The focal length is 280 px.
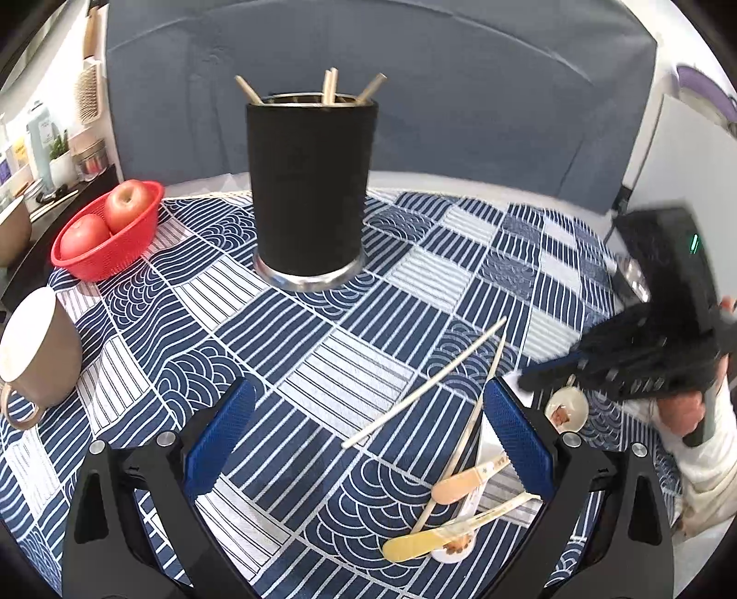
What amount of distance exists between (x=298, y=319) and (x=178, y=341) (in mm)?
108

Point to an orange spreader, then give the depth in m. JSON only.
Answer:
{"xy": [465, 479], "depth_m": 0.148}

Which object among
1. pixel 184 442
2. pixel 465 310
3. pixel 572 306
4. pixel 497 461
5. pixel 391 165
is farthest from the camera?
pixel 391 165

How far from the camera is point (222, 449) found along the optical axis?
7.5cm

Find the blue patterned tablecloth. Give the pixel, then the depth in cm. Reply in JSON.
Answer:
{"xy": [323, 360], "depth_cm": 20.9}

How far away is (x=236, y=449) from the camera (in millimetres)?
152

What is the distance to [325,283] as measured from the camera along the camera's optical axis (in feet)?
0.852

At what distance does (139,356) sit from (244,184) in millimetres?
362

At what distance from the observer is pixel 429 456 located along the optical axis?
16.5 cm

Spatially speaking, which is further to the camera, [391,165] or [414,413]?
[391,165]

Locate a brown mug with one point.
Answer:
(39,350)

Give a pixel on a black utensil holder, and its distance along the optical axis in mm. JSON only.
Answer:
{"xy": [311, 184], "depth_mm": 191}

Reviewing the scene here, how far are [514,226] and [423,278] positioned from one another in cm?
23.7

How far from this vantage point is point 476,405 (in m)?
0.195

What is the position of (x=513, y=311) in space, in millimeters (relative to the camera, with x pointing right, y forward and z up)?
(154, 270, -12)

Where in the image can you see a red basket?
(106, 240)

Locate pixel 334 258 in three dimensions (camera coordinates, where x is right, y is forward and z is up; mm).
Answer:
(-30, 253, 37)

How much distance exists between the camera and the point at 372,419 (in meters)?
0.181

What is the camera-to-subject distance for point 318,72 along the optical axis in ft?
1.035

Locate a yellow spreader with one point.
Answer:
(429,542)

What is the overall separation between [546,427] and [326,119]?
20.0cm

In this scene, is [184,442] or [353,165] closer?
[184,442]

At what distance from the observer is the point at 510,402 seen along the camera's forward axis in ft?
0.286
